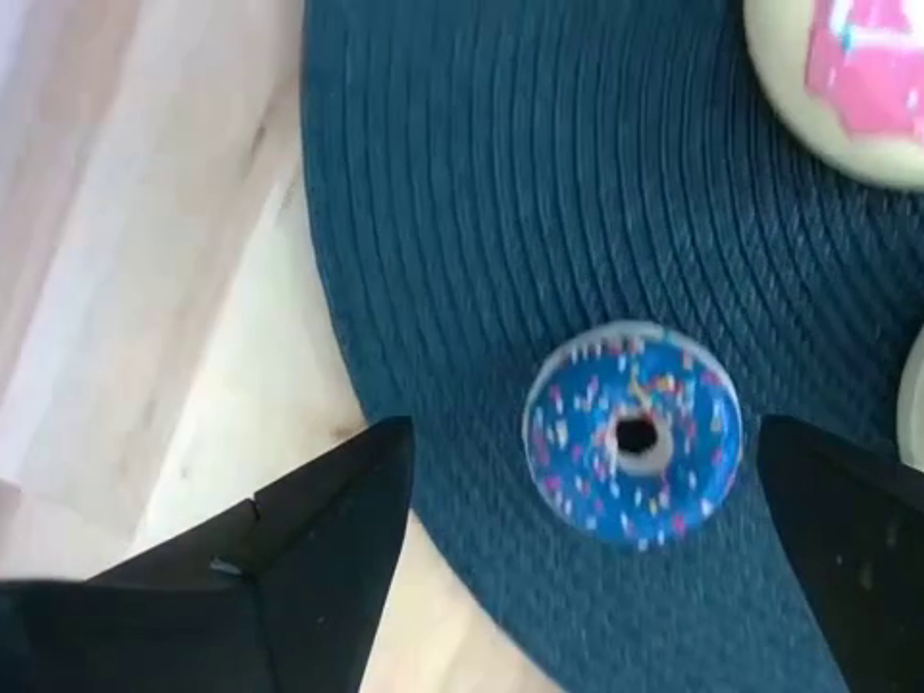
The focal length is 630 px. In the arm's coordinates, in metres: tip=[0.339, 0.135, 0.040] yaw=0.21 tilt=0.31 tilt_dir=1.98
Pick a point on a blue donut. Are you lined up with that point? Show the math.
Blue donut: pixel (632, 434)
Where the gripper would land: (596, 421)
Offset right in the picture ≈ 0.008 m
Offset up in the picture ≈ -0.004 m
Picture right, in the arm's axes = (cos(yaw), sin(yaw)) = (cos(0.21), sin(0.21)) = (0.978, 0.208)
Picture up, in the arm's axes = (-sin(yaw), cos(yaw)) = (-0.208, 0.978)
Move = offset right × picture right + offset up × picture up = 0.008 × (0.978, 0.208) + (-0.004) × (-0.208, 0.978) = (0.009, -0.002) m
New position = tip + move = (0.339, 0.135) + (0.009, -0.002) = (0.348, 0.133) m
Distance to move = √(0.009² + (-0.002)²) = 0.009 m
Lined up (within 0.02 m)? 0.009 < 0.02, so yes
